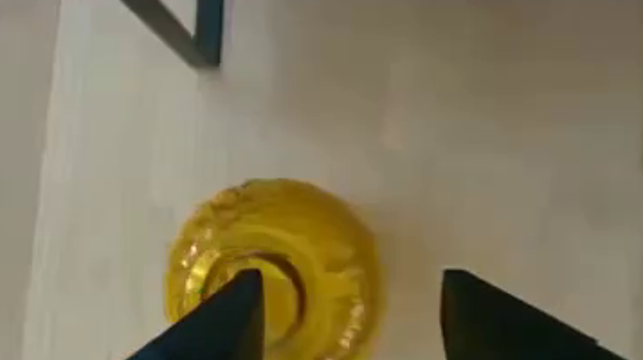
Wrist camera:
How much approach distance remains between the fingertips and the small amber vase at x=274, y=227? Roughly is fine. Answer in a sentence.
Moving straight along its axis, the tool tip reaches the level of the small amber vase at x=274, y=227 after 1 in.
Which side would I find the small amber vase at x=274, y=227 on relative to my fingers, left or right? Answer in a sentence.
Horizontally, the small amber vase at x=274, y=227 is offset from the gripper to the left.
